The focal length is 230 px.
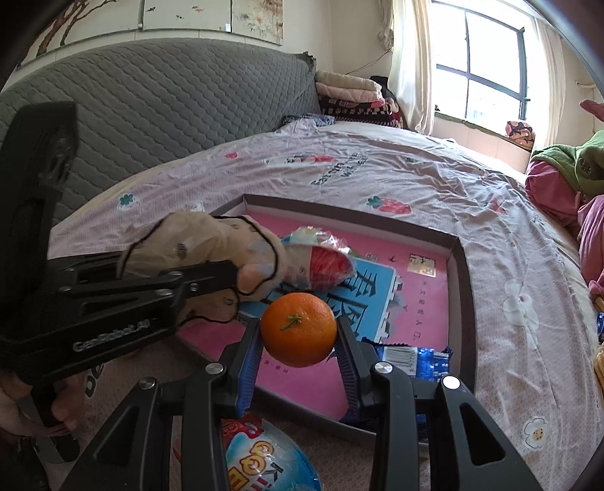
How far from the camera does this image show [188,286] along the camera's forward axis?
11.3cm

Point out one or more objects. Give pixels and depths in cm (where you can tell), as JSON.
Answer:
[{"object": "shallow grey-rimmed tray", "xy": [463, 279], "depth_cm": 18.0}, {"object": "blue-and-red snack bag", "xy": [264, 457], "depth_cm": 6.8}, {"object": "beige drawstring pouch", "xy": [189, 241], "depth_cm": 11.9}, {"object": "clear-wrapped red-and-white packet", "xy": [325, 260]}, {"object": "blue foil wrapper", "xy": [415, 359], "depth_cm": 11.9}, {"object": "bedsheet", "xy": [378, 170], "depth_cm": 48.3}]

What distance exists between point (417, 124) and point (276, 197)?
2.363 m

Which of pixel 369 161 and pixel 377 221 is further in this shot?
pixel 369 161

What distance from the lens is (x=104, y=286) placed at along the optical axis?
0.075 metres

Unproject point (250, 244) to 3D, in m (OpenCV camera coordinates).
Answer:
(-0.031, -0.012, 0.140)

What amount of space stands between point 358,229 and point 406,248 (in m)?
0.064

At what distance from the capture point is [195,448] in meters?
0.041

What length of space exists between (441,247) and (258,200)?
25.8cm

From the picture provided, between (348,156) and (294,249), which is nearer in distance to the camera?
(294,249)

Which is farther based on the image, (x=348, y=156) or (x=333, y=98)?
(x=333, y=98)

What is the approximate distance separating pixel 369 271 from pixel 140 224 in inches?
14.33

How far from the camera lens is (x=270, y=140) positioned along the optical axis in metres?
0.715

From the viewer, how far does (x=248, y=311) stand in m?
0.191

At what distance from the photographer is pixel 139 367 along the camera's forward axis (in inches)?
5.63

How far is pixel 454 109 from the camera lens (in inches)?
80.81

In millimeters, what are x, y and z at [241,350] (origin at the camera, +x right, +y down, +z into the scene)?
(-24, 36, 90)

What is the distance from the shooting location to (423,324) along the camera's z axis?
17.0cm
